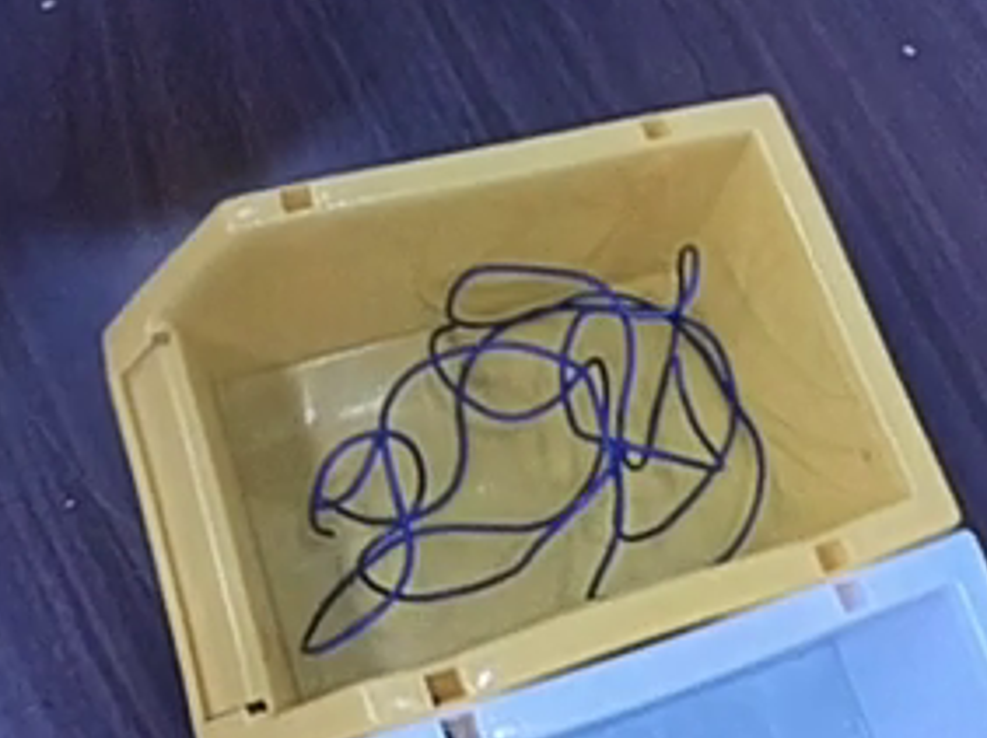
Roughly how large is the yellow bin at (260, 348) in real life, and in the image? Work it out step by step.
Real span ≈ 18.0 cm
Opposite edges: (148, 521), (853, 279)
Span in the image = sqrt((853 - 148)^2 + (521 - 279)^2) = 745 px
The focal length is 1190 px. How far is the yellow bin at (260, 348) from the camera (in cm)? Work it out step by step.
Distance from the camera = focal length * real span / span in the image = 1190 * 18.0 / 745 = 28.8 cm
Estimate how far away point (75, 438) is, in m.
0.301
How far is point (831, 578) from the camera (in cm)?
25.5
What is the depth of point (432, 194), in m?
0.267
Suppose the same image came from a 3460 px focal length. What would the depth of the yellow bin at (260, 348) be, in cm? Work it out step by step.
Distance from the camera = focal length * real span / span in the image = 3460 * 18.0 / 745 = 83.6 cm
